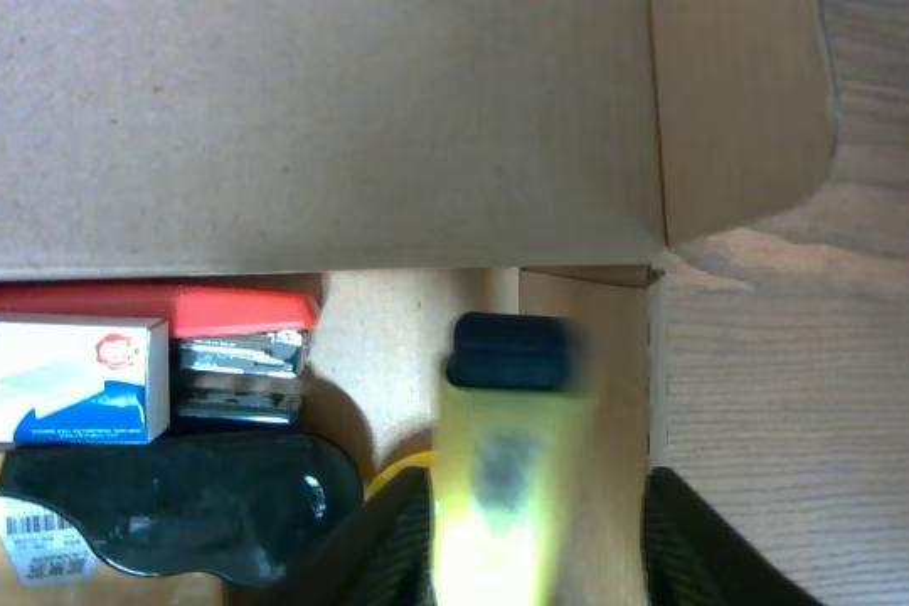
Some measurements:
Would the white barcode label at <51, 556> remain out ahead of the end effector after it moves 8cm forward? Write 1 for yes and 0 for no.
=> 0
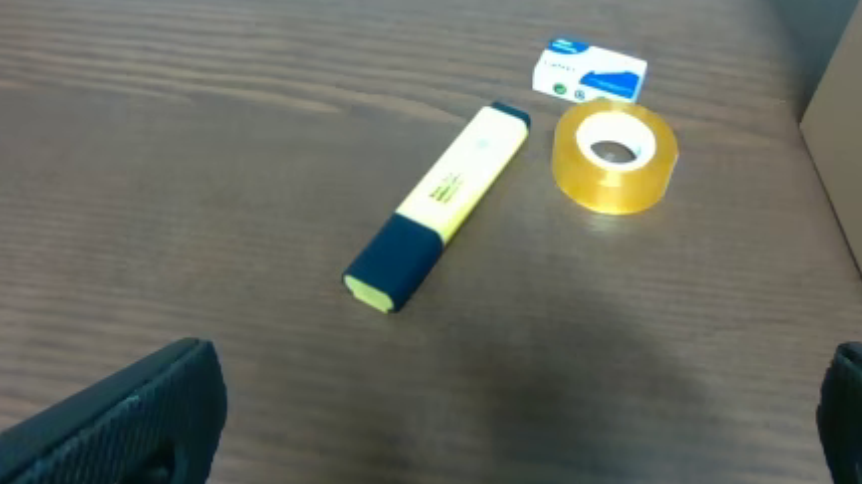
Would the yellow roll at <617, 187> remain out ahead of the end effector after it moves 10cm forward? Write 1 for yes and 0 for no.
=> 1
